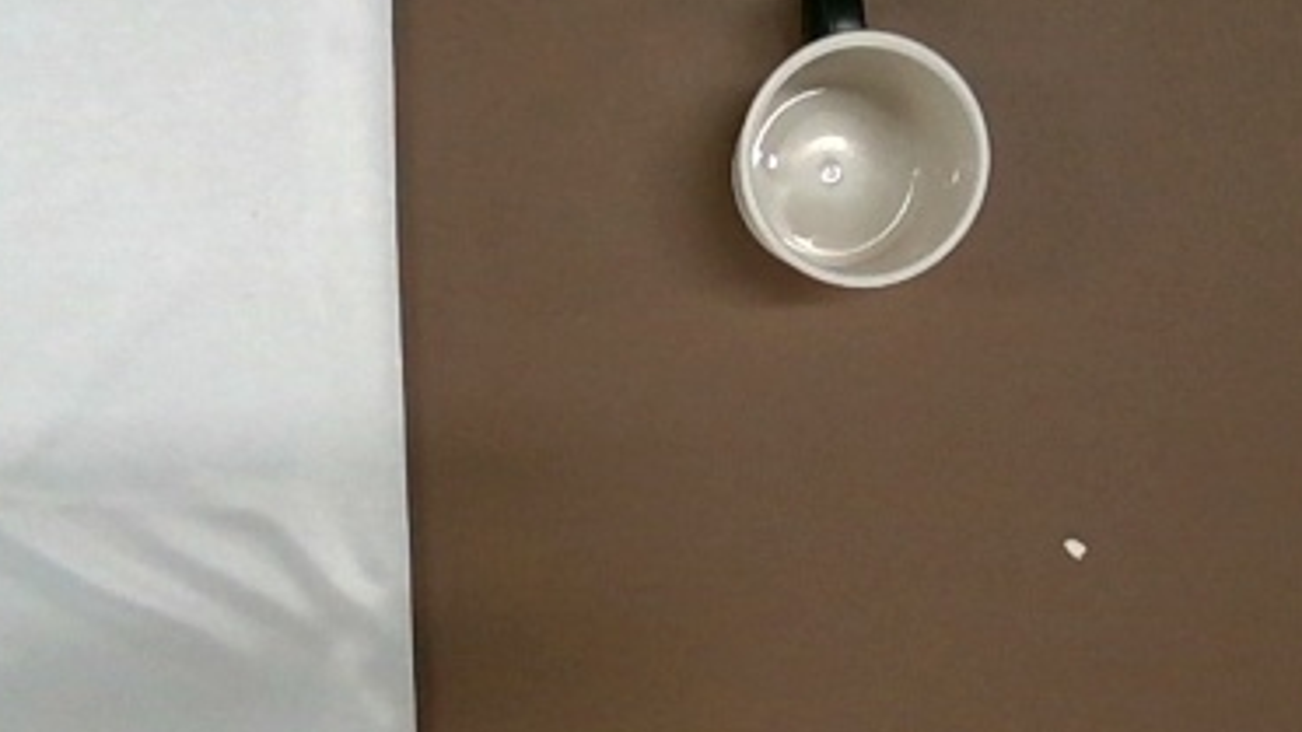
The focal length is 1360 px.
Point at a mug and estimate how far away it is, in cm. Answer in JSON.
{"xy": [866, 148], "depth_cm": 58.9}
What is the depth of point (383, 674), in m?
0.62
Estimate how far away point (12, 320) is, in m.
0.60
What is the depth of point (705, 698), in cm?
62.4
